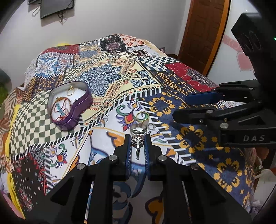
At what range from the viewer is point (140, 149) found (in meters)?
0.118

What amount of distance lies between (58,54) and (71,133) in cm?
48.7

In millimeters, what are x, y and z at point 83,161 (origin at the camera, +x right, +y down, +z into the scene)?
(-80, 74, 128)

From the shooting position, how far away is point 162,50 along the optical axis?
1.420 m

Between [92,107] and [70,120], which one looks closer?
[70,120]

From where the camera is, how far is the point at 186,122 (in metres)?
0.114

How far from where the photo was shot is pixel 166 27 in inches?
53.93

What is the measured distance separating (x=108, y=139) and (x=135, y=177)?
57 mm

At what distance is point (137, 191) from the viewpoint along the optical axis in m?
0.083

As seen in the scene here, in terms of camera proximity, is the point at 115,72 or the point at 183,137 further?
the point at 115,72

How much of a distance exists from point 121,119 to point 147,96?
64 mm

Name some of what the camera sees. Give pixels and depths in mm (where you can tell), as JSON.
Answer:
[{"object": "chunky silver ring", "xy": [138, 140]}, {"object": "bedspread", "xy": [198, 138], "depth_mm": 122}]

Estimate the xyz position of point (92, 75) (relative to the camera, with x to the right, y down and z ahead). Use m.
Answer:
(-0.117, -0.092, 0.245)

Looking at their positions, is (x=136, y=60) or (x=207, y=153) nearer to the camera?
(x=207, y=153)

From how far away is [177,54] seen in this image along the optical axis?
193.6 centimetres

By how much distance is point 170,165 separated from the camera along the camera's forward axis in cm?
6.9

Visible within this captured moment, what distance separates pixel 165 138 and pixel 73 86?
8.27 inches

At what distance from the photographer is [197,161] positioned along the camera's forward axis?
0.099m
